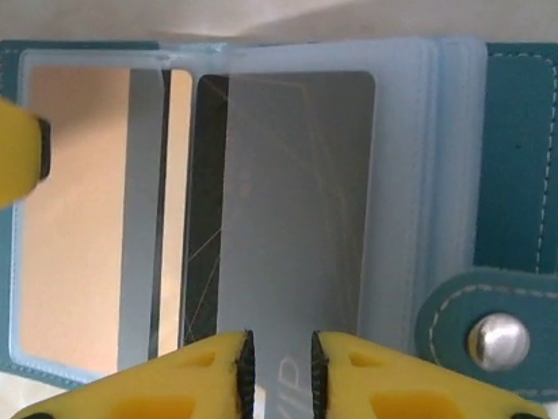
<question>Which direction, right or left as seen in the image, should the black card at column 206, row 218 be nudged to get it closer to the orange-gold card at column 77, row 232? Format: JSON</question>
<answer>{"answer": "left"}</answer>
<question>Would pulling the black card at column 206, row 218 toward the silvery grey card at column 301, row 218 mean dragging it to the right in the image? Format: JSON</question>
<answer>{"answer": "yes"}</answer>
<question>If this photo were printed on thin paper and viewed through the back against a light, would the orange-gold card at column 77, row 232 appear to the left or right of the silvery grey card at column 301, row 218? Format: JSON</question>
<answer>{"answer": "right"}</answer>
